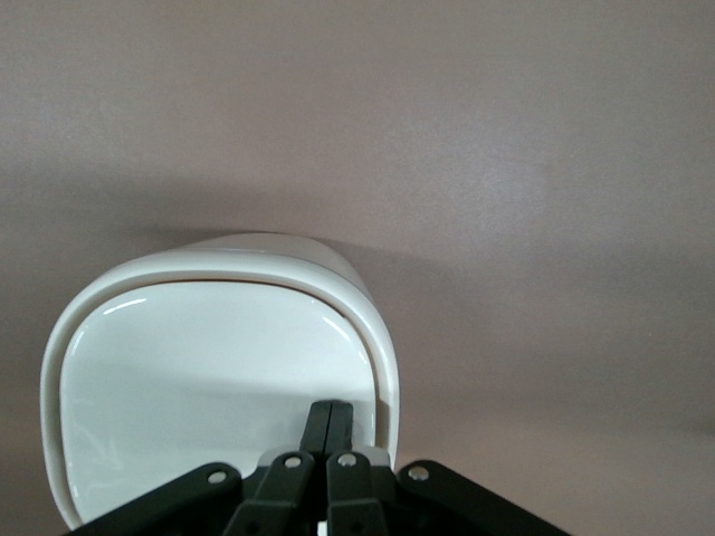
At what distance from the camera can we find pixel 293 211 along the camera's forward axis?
0.28m

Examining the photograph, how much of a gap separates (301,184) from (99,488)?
0.624 feet

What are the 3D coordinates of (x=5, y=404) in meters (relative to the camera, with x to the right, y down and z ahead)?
(-0.247, 0.094, 0.295)

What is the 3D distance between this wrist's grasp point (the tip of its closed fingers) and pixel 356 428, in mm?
10

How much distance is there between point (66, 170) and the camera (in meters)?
0.27

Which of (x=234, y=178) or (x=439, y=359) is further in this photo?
(x=439, y=359)

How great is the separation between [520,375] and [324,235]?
17.4cm

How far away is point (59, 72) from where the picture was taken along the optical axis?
258 millimetres

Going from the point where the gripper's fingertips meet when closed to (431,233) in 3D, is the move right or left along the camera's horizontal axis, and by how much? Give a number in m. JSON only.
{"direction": "right", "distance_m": 0.056}

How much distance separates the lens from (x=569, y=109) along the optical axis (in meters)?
0.28

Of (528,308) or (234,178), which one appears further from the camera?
(528,308)

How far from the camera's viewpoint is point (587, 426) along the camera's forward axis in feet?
1.06

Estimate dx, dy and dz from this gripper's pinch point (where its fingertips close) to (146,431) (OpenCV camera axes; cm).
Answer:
(-6.9, 0.7, 0.2)

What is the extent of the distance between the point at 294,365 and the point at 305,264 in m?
0.04

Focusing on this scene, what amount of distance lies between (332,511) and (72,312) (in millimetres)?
120

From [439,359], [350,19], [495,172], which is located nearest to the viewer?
[350,19]

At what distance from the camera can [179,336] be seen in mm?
149

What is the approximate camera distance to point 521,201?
0.945 ft

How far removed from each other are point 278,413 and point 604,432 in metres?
0.28

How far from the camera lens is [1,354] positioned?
28.8 centimetres

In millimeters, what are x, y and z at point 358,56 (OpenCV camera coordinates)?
(-3, -132, 266)

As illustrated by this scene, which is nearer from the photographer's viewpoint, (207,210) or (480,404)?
(207,210)

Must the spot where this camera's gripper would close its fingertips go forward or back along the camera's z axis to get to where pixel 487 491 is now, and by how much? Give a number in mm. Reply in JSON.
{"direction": "back", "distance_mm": 59}

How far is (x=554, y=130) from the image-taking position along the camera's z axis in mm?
281

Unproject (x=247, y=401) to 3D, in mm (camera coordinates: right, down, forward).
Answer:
(-42, 48, 155)

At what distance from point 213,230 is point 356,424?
0.577 ft

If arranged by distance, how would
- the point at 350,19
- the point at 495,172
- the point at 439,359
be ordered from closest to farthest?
the point at 350,19
the point at 495,172
the point at 439,359
